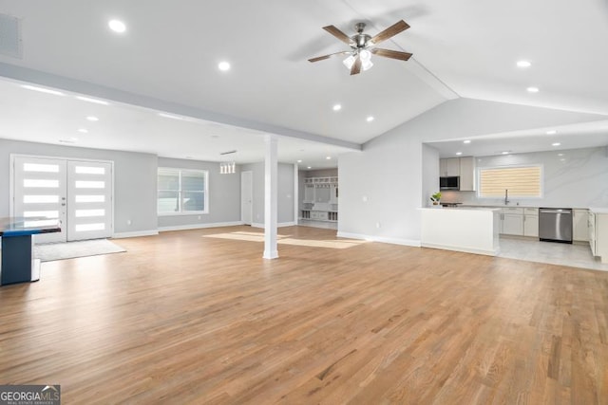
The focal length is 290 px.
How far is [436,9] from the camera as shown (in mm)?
2631

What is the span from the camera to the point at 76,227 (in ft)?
24.7

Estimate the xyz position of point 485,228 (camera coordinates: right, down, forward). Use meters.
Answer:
(3.69, 0.52, 5.84)

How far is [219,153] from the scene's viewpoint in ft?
28.3

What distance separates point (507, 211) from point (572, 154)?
6.47ft

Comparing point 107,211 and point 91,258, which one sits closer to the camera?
point 91,258

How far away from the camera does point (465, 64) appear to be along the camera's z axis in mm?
3838

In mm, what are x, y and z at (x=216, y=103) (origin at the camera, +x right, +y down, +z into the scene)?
(-1343, -1510, 4402)

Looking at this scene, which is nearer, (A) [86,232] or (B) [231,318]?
(B) [231,318]

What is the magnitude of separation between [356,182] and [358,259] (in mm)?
3073

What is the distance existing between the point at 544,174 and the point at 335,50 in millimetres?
7124

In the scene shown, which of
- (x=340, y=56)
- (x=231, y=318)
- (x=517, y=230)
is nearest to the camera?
(x=231, y=318)

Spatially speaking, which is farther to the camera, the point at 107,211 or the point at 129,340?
the point at 107,211

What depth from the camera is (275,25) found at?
315 centimetres

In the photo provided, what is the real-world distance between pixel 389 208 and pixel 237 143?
13.7 ft

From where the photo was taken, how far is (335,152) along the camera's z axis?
325 inches

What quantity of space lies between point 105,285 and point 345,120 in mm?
5057

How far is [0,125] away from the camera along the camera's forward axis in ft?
17.2

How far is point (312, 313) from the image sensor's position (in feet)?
9.75

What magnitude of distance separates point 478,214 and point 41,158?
10140 millimetres

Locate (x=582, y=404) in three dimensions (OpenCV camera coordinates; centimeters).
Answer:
(162, 118, 168)

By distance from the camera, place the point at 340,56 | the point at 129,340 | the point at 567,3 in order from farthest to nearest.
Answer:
1. the point at 340,56
2. the point at 129,340
3. the point at 567,3

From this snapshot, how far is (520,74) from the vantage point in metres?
3.61
